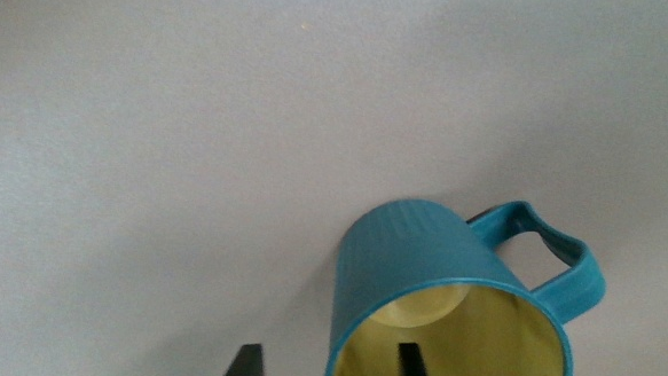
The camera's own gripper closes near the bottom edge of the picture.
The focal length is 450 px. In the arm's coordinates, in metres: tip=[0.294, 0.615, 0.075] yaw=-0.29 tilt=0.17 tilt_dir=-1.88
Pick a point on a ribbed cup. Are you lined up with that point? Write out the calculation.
Ribbed cup: pixel (432, 269)
Spot straight below the gripper: (331, 362)
Offset right in the image ≈ 0.035 m
Offset up in the image ≈ 0.040 m
Image right, in the arm's axes = (cos(yaw), sin(yaw)) = (cos(-0.29), sin(-0.29)) = (0.958, -0.286)
Image up, in the arm's axes = (-sin(yaw), cos(yaw)) = (0.286, 0.958)
Move = offset right * image right + offset up * image up = 0.035 * (0.958, -0.286) + 0.040 * (0.286, 0.958) = (0.045, 0.028) m
Goal = tip + move = (0.294, 0.615) + (0.045, 0.028) = (0.339, 0.643) m
Distance to move = sqrt(0.045^2 + 0.028^2) = 0.053 m
Lined up (within 0.02 m)? 0.053 >= 0.02, so no
